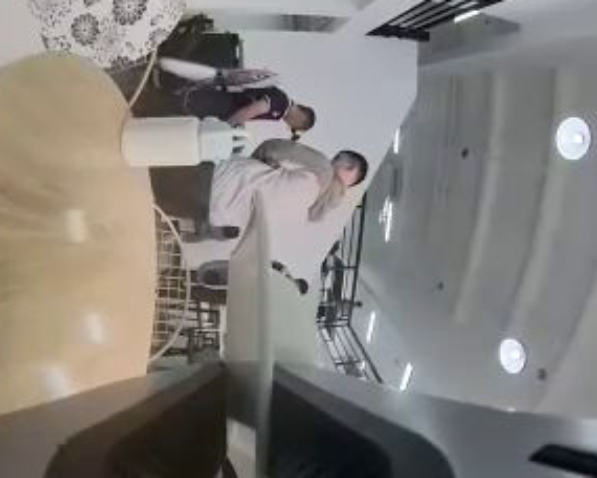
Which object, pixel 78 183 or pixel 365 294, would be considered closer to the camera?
pixel 78 183

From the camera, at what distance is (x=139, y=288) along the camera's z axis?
0.562 meters

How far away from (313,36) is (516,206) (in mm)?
3893

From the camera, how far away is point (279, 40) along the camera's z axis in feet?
11.901

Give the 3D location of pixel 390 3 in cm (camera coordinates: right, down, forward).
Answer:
(106.8, -246.0, 285.1)

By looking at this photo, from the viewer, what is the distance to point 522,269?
4412 mm

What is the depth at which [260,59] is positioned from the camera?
361.5cm

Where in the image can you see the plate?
(250, 300)

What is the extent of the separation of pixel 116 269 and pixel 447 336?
20.643ft

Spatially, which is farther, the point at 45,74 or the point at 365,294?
the point at 365,294

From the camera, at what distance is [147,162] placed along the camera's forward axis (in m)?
0.475

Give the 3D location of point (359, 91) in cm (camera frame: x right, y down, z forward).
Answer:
(89.2, -203.4, 415.8)

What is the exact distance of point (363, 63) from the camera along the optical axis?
4.060 metres

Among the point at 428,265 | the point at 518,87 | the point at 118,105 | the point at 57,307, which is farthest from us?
the point at 428,265

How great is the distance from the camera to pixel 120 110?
16.90 inches

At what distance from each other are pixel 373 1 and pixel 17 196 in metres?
3.729

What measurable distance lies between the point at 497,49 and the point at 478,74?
37.61 inches

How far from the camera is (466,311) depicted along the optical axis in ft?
17.567
